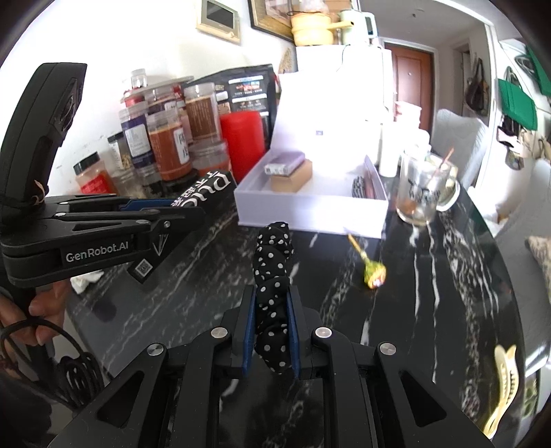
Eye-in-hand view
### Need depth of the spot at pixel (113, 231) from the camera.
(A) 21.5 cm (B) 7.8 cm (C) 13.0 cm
B

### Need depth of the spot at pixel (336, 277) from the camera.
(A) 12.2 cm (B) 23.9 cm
B

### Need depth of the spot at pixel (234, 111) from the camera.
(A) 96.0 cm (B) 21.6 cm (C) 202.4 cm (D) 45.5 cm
D

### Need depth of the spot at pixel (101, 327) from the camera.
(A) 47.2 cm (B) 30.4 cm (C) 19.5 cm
C

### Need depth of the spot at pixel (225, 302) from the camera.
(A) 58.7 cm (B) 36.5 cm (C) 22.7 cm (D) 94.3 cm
C

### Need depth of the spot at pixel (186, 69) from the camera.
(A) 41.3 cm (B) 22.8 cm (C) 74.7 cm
A

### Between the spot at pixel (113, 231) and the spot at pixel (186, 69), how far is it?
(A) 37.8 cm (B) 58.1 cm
B

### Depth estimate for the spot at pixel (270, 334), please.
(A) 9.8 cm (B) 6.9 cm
A

